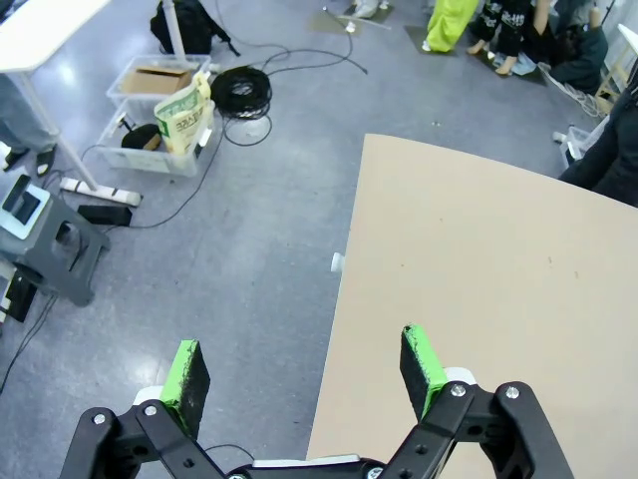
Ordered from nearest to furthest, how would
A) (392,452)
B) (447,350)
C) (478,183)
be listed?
(392,452) → (447,350) → (478,183)

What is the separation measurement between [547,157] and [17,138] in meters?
3.19

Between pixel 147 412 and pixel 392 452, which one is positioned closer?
pixel 147 412

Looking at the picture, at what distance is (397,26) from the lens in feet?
7.42

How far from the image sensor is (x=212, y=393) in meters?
1.24

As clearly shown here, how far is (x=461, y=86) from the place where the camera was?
198.8cm

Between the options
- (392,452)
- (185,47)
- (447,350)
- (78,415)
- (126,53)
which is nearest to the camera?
(392,452)

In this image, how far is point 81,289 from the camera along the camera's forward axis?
4.401 feet

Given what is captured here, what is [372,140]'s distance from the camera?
56.3cm

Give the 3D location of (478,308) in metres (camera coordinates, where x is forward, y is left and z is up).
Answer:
(0.451, -0.215, -0.086)

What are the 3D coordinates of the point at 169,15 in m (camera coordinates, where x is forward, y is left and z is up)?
(1.517, 0.781, 1.204)

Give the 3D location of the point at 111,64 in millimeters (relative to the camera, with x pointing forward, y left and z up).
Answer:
(2110, 1521, 1322)

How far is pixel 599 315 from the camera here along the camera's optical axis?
1.450 ft

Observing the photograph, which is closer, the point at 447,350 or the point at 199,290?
the point at 447,350

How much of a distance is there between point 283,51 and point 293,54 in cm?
7.6

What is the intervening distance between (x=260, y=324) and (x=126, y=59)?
7.098ft

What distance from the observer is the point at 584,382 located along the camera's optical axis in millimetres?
398

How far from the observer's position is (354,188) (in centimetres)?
162.4

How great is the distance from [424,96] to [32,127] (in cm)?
231.5

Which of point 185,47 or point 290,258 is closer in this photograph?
point 290,258

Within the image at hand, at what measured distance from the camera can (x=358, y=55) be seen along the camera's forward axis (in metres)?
2.07

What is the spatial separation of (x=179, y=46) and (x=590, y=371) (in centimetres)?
218.0

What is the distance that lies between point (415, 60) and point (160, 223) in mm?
1816
